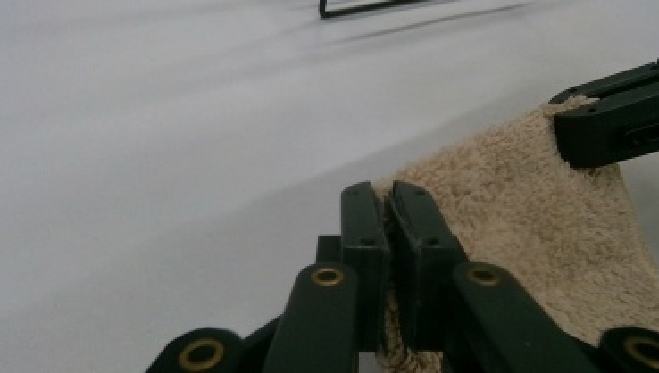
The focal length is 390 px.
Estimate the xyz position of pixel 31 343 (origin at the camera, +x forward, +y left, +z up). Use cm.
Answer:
(12.3, 9.3, -4.9)

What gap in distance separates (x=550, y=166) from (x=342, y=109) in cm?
10.7

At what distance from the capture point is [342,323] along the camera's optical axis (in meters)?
0.058

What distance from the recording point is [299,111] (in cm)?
20.2

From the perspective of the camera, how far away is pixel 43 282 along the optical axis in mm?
134

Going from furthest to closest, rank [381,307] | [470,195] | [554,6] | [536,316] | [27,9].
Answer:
[554,6] > [27,9] > [470,195] > [381,307] > [536,316]

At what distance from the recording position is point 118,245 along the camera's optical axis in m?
0.146

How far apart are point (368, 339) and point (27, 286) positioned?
12.1 centimetres

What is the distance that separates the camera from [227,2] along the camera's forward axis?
0.800 ft

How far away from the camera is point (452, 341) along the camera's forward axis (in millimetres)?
72

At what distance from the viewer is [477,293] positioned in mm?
64

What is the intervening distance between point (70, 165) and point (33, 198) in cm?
1.9

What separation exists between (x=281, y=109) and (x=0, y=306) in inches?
5.27

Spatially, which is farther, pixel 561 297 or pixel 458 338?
pixel 561 297

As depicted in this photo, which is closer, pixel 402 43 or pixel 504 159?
pixel 504 159

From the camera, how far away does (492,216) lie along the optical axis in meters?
0.134

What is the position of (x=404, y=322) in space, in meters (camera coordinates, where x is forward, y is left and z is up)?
(0.083, -0.016, -0.029)

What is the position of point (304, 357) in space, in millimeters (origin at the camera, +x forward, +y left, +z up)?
(52, 3, -23)

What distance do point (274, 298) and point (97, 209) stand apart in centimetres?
7.7

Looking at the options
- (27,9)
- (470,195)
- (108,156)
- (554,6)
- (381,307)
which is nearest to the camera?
(381,307)

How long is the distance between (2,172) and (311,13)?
0.610ft

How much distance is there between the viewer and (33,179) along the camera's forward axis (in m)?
0.155

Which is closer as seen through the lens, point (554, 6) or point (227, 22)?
point (227, 22)
